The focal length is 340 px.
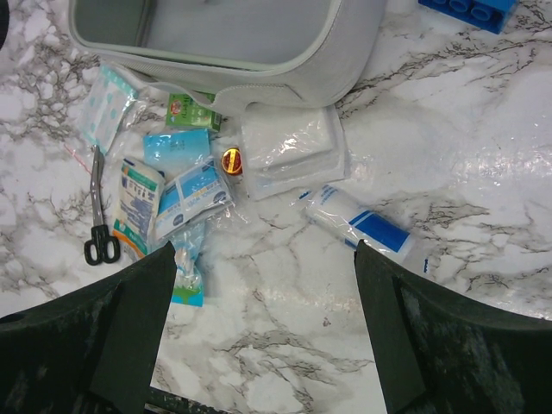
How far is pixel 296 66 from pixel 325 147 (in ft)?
0.283

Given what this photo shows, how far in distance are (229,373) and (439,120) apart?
29.7 cm

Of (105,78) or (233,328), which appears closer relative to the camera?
(233,328)

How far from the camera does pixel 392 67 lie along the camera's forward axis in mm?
267

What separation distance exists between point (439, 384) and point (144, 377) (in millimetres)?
92

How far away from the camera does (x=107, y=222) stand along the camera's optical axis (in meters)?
0.408

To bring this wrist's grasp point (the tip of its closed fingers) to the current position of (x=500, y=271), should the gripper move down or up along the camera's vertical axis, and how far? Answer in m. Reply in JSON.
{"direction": "down", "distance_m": 0.025}

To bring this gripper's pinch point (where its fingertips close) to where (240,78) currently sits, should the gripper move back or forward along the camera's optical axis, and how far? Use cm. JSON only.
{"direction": "forward", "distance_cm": 7.5}

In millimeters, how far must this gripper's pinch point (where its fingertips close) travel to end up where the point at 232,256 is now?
189

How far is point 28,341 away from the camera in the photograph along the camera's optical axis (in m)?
0.062

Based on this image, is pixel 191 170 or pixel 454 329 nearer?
pixel 454 329

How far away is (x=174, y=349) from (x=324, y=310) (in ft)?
0.593

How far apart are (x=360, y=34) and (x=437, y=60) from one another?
0.222 feet

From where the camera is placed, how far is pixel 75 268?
43.4 centimetres

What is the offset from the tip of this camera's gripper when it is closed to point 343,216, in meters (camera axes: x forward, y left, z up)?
(0.107, -0.055, 0.014)

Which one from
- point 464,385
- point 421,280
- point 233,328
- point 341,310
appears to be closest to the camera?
point 464,385

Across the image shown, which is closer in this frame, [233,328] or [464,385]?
[464,385]

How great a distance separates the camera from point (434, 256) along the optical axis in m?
0.256

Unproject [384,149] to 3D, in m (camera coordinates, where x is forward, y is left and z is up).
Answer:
(0.270, -0.085, 0.047)

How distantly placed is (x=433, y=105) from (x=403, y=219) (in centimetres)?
8.9

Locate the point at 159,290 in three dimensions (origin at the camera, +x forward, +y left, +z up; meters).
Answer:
(0.128, 0.045, -0.031)

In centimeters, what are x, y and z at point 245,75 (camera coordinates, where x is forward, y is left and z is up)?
(21.6, 2.1, 8.5)

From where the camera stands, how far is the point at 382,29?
270 millimetres

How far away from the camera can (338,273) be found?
0.943 feet

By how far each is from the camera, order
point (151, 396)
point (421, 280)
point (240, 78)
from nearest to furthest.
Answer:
point (421, 280), point (240, 78), point (151, 396)

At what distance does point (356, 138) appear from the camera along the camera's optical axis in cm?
28.0

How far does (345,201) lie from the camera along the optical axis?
26.4 centimetres
